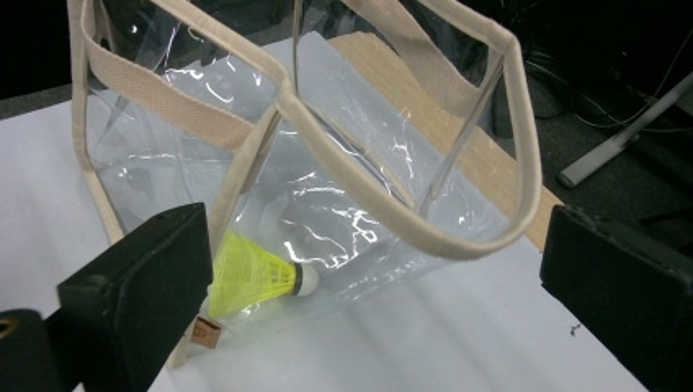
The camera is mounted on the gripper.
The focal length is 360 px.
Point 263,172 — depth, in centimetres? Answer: 35.0 cm, roughly.
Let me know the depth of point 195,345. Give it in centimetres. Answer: Roughly 26.2 cm from the viewpoint.
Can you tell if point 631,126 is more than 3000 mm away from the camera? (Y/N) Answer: N
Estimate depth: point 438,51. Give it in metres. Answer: Looks like 0.228 m.
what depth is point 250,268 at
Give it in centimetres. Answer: The camera is 25.1 cm from point 250,268.
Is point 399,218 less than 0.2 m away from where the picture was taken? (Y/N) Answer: Y
